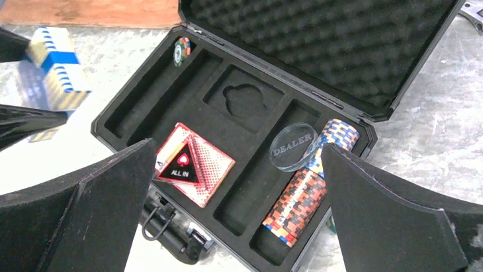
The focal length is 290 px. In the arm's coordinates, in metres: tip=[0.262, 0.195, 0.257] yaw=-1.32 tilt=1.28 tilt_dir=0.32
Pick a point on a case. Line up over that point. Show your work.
Case: pixel (313, 28)
Where the gripper would land: (281, 194)
Gap right in the image ≈ 0.053 m
Gap up in the image ≈ 0.190 m
Image right, in the arm's axes = (cos(yaw), sin(yaw)) = (cos(-1.32), sin(-1.32)) = (0.248, -0.969)
Image up, in the arm's axes = (-sin(yaw), cos(yaw)) = (0.969, 0.248)
Move = gap right * image right + gap up * image up = 0.053 * (0.248, -0.969) + 0.190 * (0.969, 0.248) = (0.197, -0.004) m
New position = tip + move = (0.262, 0.195) + (0.197, -0.004) = (0.459, 0.191) m
Distance to move = sqrt(0.197^2 + (-0.004)^2) = 0.197 m
Lined up to begin with (within 0.02 m)? 0.197 >= 0.02, so no
